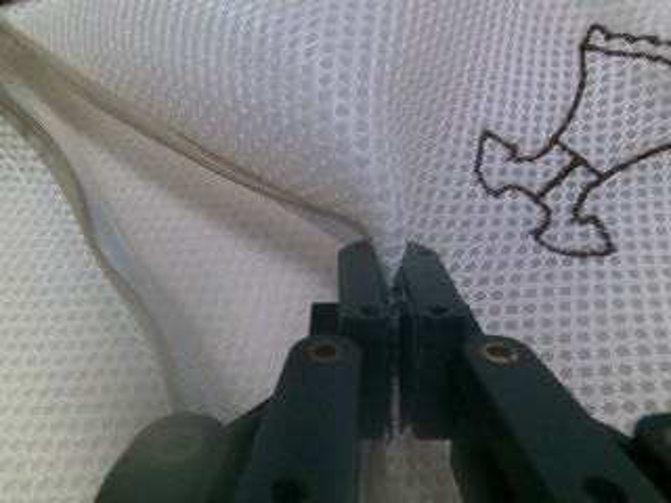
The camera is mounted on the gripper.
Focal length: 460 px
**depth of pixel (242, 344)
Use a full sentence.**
Relative to the camera, pixel (242, 344) sits at a depth of 11.2 cm.

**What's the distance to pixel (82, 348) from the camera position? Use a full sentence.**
From the viewpoint of this photo, pixel (82, 348) is 10.8 cm away.

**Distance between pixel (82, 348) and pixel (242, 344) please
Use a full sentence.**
The distance from pixel (82, 348) to pixel (242, 344) is 3.7 cm.

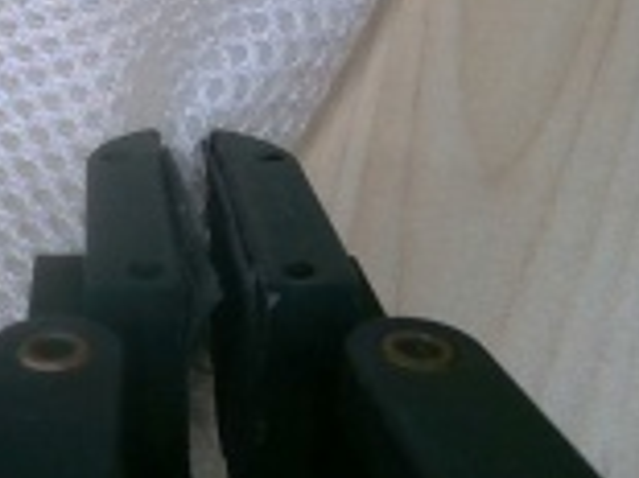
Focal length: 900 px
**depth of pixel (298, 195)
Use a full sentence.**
Relative to the camera, pixel (298, 195) sits at a depth of 8.7 cm.

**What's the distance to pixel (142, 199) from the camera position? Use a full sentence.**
From the viewpoint of this photo, pixel (142, 199) is 8.5 cm away.

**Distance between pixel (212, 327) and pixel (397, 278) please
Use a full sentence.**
The distance from pixel (212, 327) to pixel (397, 278) is 3.4 cm.

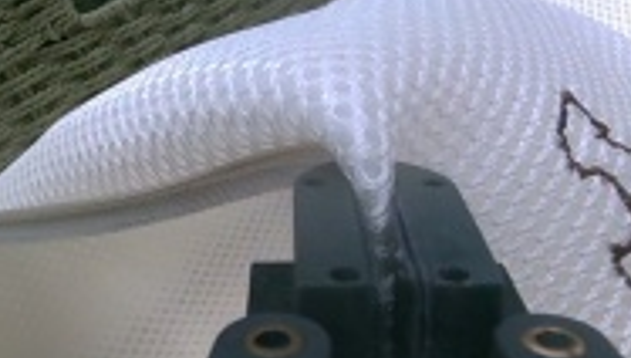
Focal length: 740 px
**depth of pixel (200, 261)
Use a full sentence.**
Relative to the camera, pixel (200, 261) sits at a depth of 17.1 cm.

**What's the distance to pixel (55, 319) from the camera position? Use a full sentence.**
From the viewpoint of this photo, pixel (55, 319) is 16.7 cm away.

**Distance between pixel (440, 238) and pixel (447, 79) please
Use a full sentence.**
The distance from pixel (440, 238) to pixel (447, 79) is 8.2 cm.

